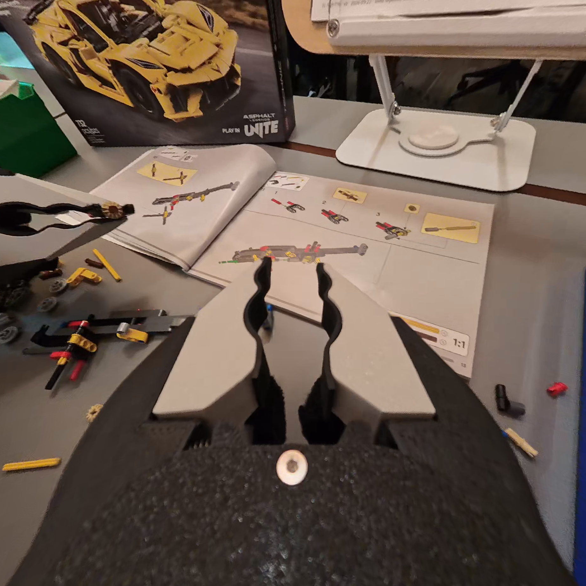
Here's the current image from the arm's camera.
From where the picture was taken, the point at column 88, row 492 is about 5.0 cm away.
Of the point at column 249, row 185 and the point at column 407, row 61, the one farther from the camera is the point at column 407, row 61.
Looking through the camera, the point at column 459, row 108 is about 167.5 cm away.
